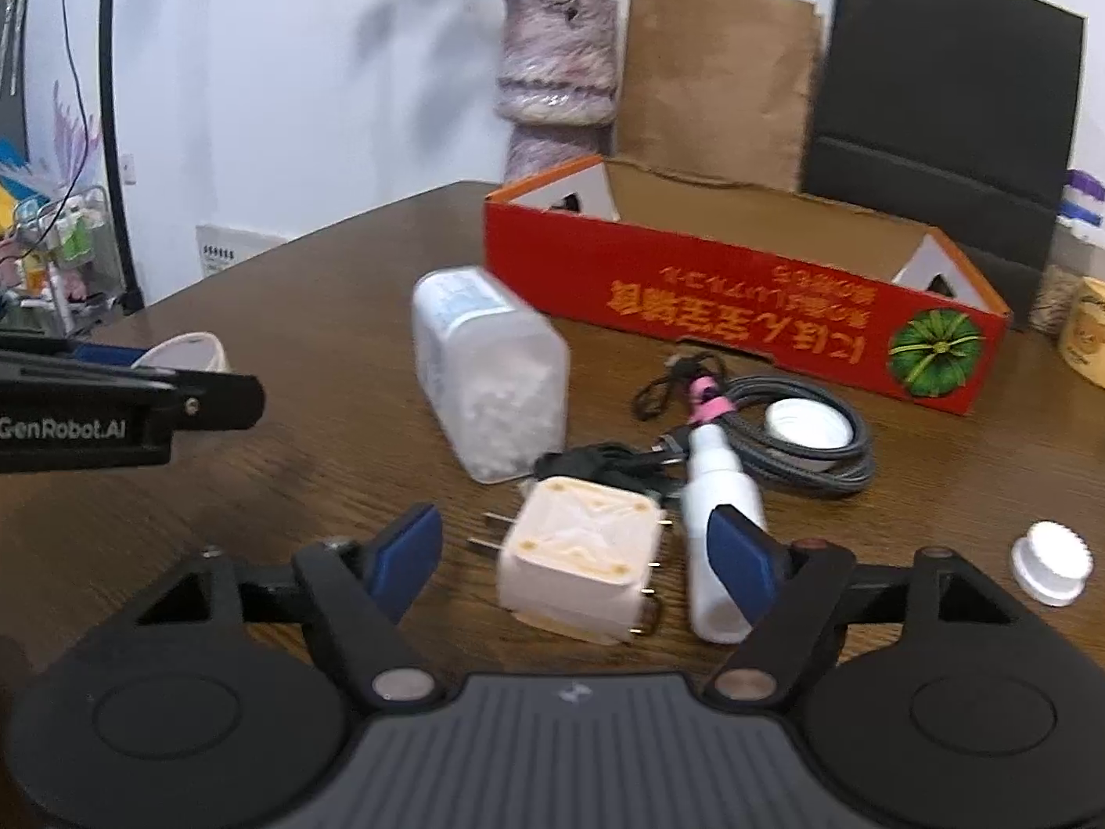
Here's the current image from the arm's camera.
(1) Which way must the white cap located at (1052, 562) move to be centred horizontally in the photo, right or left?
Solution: Left
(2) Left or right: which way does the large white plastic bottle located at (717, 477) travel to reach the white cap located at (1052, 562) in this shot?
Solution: Right
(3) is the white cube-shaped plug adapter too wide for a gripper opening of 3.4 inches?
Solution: No
